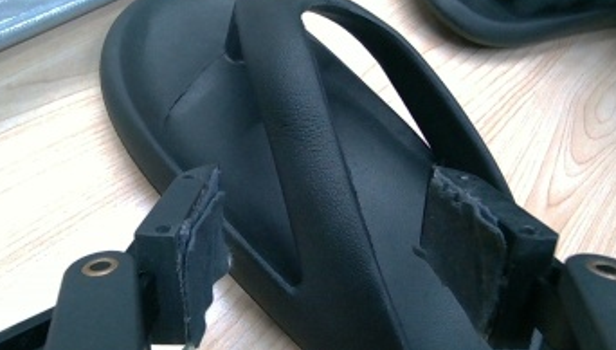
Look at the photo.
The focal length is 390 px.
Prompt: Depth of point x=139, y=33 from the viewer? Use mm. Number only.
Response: 185

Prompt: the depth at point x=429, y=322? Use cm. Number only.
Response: 14

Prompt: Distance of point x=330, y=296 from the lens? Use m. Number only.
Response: 0.12

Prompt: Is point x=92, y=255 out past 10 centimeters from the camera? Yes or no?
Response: No.

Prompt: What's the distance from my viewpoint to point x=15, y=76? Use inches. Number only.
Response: 7

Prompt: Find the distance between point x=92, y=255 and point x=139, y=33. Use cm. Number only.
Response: 15

